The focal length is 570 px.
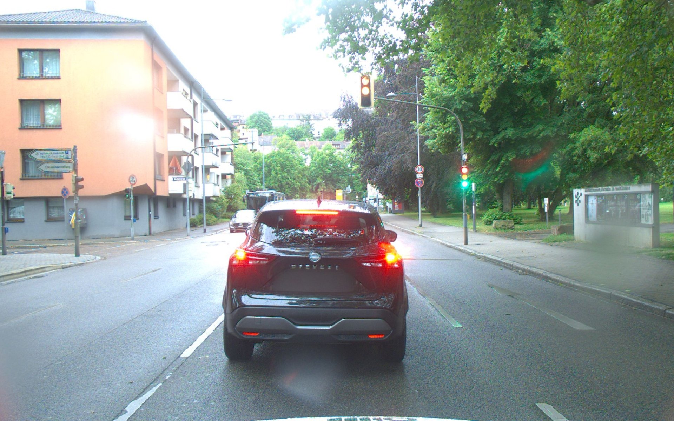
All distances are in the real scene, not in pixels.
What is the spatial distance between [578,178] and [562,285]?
21379mm

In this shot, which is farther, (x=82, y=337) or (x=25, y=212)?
(x=25, y=212)

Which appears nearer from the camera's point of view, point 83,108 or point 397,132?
point 83,108

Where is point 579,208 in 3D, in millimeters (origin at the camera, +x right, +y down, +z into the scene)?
(8637, 47, 20645)

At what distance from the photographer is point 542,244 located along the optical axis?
20.9 m

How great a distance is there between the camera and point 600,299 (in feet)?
32.7

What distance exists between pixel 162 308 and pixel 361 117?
182ft

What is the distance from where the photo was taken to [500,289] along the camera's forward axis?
438 inches

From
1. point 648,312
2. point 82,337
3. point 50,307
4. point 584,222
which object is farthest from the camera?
point 584,222

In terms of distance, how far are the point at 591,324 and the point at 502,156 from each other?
27.1 meters

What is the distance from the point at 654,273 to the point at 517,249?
7.71 m

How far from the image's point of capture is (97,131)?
33156 mm

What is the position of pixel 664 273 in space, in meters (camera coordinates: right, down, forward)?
(6.54, 1.30, 11.52)

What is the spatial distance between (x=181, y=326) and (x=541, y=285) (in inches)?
301

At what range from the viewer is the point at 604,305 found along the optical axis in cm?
942

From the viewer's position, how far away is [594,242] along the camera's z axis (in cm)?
1911

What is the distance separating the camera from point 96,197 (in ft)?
110

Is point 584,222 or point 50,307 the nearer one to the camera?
point 50,307

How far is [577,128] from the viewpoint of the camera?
3242cm

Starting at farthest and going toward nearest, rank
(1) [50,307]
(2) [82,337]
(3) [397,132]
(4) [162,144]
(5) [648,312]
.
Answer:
(3) [397,132]
(4) [162,144]
(1) [50,307]
(5) [648,312]
(2) [82,337]

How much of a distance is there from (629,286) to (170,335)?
8119 millimetres

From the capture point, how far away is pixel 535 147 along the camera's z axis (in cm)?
3204

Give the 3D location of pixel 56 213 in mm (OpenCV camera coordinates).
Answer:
(-16990, 351, 33709)
